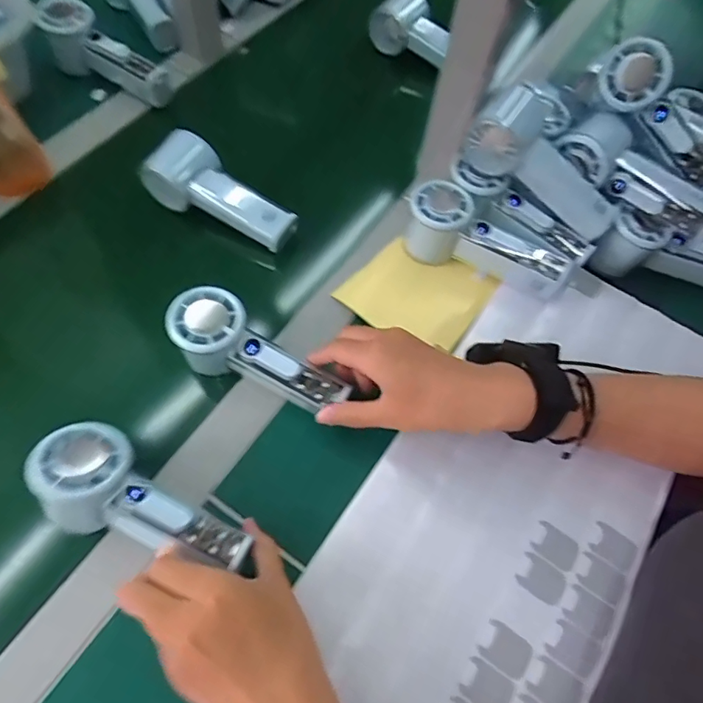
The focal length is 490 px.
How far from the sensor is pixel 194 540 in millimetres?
331

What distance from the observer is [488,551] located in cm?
35.4

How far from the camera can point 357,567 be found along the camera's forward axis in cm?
34.9

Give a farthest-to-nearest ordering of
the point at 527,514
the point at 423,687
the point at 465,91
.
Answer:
the point at 465,91 → the point at 527,514 → the point at 423,687

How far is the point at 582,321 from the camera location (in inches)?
18.18

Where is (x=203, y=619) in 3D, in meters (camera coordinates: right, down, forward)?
(-0.083, 0.151, 0.276)

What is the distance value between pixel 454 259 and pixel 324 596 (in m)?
0.315

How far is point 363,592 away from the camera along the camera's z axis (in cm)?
34.3

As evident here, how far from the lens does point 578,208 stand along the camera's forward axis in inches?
17.54

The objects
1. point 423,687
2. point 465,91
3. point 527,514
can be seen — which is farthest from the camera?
point 465,91

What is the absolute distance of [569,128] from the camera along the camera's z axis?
0.520m

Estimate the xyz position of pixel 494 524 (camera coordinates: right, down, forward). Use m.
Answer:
(0.106, 0.128, 0.364)

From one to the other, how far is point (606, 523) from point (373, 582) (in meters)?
0.186

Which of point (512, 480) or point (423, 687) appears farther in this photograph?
point (512, 480)

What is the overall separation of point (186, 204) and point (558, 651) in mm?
489

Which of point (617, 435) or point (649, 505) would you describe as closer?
point (617, 435)

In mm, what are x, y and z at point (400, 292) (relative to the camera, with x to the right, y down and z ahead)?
(48, -58, 479)

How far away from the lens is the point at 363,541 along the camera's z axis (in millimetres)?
355

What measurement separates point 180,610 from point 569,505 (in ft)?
0.931

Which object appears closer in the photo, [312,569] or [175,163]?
[312,569]

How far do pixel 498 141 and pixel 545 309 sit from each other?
156 millimetres

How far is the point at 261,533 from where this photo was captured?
34.7cm

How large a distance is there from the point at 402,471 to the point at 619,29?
73.9cm
